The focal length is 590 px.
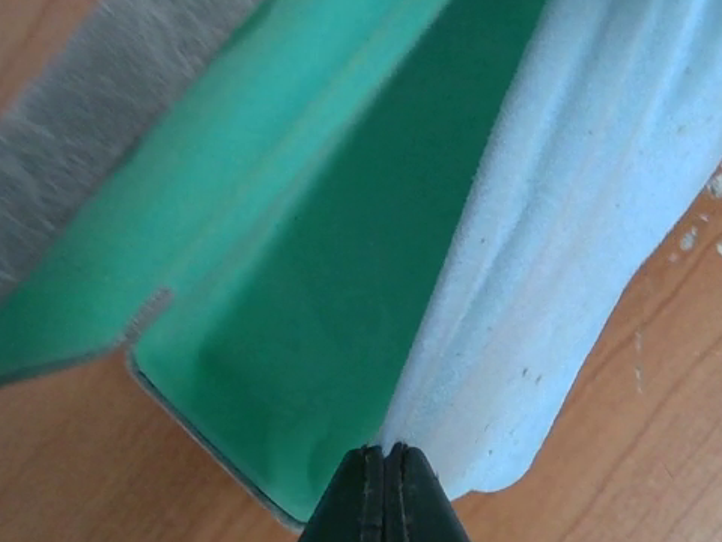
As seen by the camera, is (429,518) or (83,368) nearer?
(429,518)

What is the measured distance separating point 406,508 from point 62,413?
0.125m

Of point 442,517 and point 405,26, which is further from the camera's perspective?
point 405,26

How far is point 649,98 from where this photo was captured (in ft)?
0.442

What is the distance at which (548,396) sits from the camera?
14.2 cm

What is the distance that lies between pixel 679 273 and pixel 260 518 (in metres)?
0.122

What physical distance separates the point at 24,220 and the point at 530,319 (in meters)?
0.104

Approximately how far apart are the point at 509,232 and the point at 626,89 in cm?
4.3

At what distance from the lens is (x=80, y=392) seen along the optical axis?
16.1 centimetres

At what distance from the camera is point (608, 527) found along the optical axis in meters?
0.138

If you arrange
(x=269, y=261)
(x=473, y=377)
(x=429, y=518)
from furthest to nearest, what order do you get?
(x=269, y=261), (x=473, y=377), (x=429, y=518)

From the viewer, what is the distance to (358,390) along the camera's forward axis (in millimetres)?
147

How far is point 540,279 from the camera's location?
136 mm

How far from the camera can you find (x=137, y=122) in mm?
79

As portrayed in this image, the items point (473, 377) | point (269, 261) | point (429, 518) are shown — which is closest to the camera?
point (429, 518)

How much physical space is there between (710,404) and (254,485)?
112mm

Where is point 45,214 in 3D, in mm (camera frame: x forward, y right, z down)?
(77, -41, -7)

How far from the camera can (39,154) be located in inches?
3.05

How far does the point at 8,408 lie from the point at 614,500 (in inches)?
6.33

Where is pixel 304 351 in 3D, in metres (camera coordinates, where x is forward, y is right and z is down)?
(0.151, -0.014, 0.020)

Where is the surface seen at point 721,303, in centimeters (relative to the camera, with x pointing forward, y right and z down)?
(14.1, 8.8, 0.8)

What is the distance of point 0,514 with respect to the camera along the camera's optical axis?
15.9cm

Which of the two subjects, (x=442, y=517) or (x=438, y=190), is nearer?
(x=442, y=517)
